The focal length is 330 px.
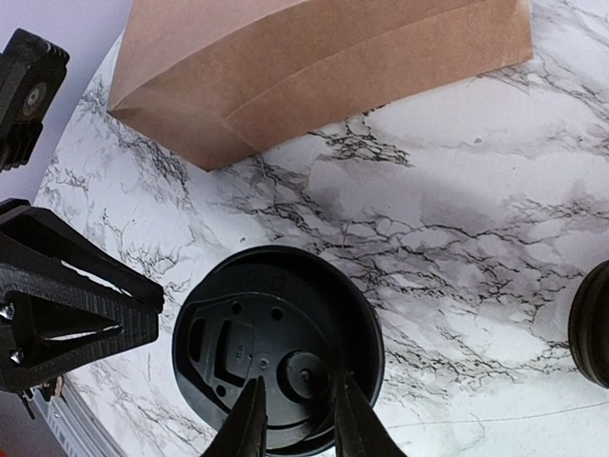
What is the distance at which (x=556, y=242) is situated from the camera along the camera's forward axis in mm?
176

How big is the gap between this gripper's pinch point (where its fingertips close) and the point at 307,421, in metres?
0.015

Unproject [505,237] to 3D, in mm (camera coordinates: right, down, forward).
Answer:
(142, 8, 192)

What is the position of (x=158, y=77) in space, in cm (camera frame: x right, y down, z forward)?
(-8.3, -8.9, 17.2)

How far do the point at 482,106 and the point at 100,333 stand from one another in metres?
0.283

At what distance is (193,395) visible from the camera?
4.53 inches

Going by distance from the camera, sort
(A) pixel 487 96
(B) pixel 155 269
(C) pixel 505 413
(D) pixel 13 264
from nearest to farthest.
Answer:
1. (D) pixel 13 264
2. (C) pixel 505 413
3. (A) pixel 487 96
4. (B) pixel 155 269

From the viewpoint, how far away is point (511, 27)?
0.597 ft

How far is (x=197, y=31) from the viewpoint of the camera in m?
0.173

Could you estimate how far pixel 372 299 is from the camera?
0.714ft

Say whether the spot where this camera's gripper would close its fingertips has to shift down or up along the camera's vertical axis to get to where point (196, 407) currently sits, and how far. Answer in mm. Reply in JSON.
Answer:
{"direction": "down", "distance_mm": 21}

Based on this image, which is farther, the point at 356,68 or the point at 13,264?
the point at 356,68

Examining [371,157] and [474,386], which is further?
[371,157]

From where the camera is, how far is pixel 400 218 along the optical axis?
0.223 metres

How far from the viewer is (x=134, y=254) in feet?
1.031

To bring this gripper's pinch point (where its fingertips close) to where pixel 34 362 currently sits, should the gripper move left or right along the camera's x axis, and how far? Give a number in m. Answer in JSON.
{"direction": "left", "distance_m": 0.109}

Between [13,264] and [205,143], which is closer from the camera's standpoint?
[13,264]

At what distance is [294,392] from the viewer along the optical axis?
0.104 meters

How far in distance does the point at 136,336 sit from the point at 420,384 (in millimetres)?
176

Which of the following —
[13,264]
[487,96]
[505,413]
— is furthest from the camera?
[487,96]

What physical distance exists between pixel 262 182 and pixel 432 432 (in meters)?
0.233

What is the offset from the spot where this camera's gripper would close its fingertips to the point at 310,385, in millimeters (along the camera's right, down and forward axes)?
(4, 1, 7)

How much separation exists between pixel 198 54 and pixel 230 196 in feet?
0.451

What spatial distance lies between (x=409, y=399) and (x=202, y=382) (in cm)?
14.7

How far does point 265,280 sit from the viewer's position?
0.378 ft

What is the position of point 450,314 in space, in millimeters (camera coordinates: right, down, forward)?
(102, 59, 195)

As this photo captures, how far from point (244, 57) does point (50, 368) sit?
0.188 meters
